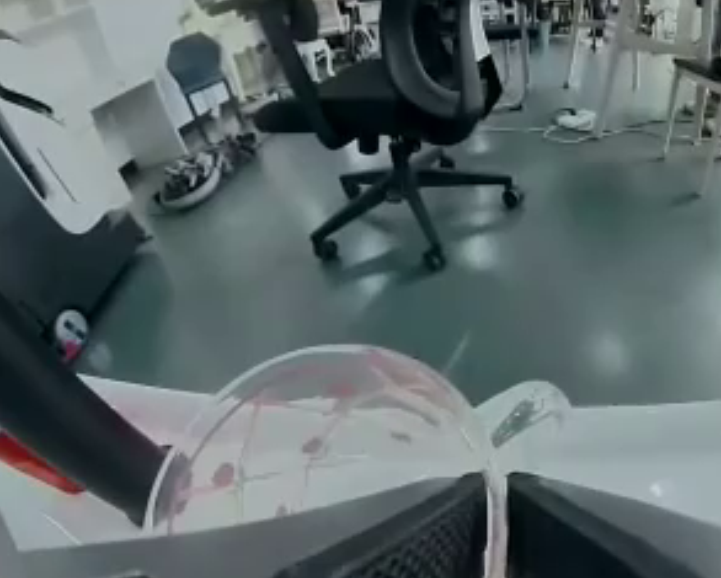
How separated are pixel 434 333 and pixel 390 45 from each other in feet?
2.073

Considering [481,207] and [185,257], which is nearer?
[481,207]

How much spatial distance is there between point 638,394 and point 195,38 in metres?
3.698

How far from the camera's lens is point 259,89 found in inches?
144.65

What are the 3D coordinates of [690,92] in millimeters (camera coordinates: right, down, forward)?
(1891, -1273, 1484)

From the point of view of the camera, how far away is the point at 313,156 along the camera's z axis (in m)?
1.896

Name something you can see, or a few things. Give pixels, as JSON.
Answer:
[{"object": "clear glass", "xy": [313, 434]}]

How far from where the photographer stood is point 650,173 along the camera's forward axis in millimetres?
1068

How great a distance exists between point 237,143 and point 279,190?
0.737 meters

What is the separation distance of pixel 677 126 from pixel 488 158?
3.558ft

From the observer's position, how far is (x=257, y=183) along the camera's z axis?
1.806 meters

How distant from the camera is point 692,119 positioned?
52.60 inches

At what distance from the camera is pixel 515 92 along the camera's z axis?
203.6 centimetres

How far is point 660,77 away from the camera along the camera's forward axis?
6.314ft

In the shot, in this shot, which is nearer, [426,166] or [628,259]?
[628,259]

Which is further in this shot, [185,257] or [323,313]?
[185,257]

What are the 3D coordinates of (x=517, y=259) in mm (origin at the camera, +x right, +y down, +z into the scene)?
(416, -81, 931)

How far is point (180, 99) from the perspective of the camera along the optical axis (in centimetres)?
293.1
